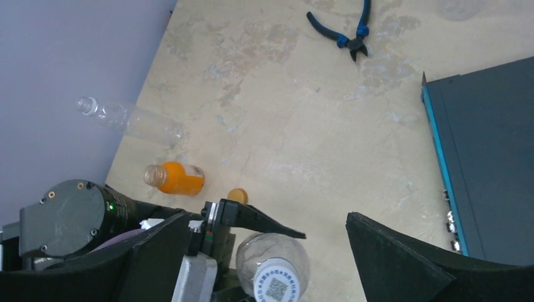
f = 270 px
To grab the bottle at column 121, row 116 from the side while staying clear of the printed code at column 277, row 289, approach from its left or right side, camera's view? Left
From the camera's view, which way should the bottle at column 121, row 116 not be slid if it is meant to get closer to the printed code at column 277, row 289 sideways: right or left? Left
